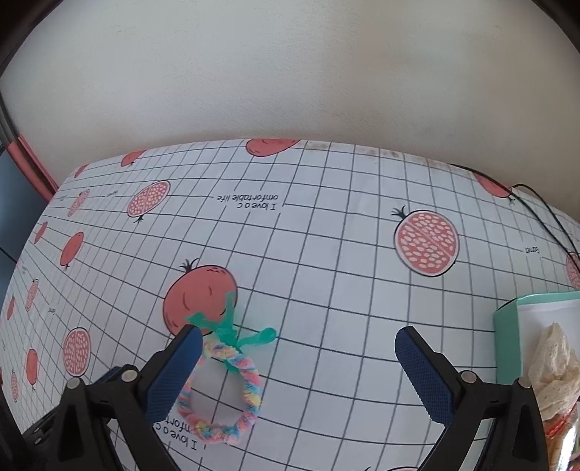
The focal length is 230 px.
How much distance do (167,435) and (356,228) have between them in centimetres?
23.2

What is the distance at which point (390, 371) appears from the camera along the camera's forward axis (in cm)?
12.3

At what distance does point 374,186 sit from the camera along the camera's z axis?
21.8 centimetres

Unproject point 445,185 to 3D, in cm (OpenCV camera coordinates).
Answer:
(16.8, -5.9, 20.9)

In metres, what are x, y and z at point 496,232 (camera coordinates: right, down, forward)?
(0.209, -0.010, 0.168)

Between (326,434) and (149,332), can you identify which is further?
(149,332)

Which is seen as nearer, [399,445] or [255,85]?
[399,445]

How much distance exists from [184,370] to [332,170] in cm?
22.2

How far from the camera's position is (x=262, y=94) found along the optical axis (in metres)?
0.301

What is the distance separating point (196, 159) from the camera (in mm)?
294

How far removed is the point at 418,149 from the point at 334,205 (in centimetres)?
20.0

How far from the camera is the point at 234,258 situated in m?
0.191

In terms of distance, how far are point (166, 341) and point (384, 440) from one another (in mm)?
178

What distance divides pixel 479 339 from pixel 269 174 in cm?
25.4

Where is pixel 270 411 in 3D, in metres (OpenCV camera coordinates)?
(-0.014, 0.113, 0.118)

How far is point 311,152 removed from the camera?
260 millimetres

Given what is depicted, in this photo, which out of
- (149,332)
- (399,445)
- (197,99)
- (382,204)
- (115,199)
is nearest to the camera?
(399,445)

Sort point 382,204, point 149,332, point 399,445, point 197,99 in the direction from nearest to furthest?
point 399,445 < point 149,332 < point 382,204 < point 197,99

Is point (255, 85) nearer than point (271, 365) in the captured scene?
No

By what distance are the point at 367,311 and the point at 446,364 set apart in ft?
0.289

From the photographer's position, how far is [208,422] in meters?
0.115

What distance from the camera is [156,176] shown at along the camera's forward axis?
293 mm

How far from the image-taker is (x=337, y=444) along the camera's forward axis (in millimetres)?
99
